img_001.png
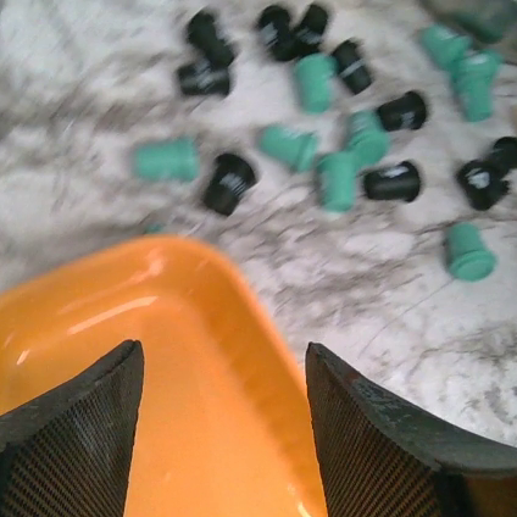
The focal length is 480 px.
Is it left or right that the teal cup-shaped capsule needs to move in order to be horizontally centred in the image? right
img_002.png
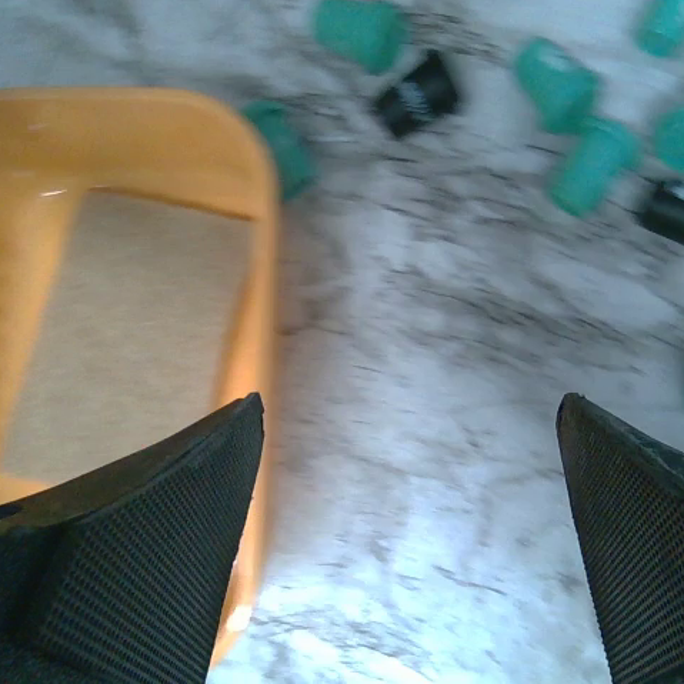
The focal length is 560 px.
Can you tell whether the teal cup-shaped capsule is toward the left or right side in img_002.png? right
